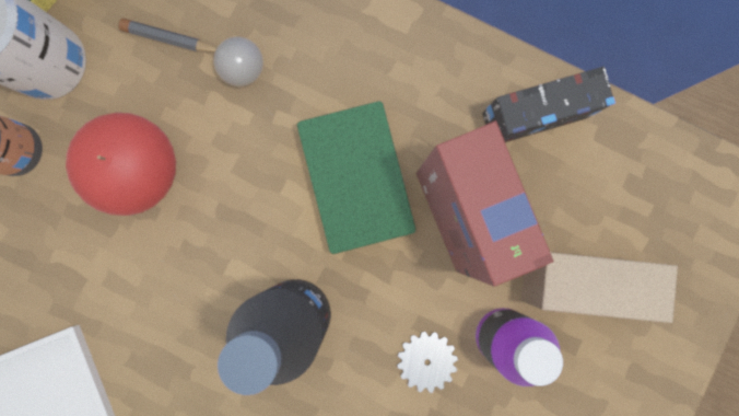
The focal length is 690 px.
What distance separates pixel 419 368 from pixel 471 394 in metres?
0.051

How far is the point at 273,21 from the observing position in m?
0.592

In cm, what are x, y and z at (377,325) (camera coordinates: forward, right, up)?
(58.0, 0.7, -9.9)

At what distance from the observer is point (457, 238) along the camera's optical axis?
48.3 cm

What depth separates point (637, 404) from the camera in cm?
57.8

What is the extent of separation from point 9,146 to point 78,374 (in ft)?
0.632

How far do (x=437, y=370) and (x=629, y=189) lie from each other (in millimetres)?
226

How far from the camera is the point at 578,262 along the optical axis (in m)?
0.510

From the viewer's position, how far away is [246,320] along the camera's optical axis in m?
0.414

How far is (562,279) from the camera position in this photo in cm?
50.9

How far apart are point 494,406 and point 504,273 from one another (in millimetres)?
218

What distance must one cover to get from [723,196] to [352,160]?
0.322 m

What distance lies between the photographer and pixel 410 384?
57.1 cm

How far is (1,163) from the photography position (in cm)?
53.7

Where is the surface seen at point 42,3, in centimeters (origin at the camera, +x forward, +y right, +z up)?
(57.7, -27.0, 16.8)

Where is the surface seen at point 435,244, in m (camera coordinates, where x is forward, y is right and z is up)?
(0.583, 0.057, -0.031)

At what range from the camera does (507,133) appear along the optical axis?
518mm
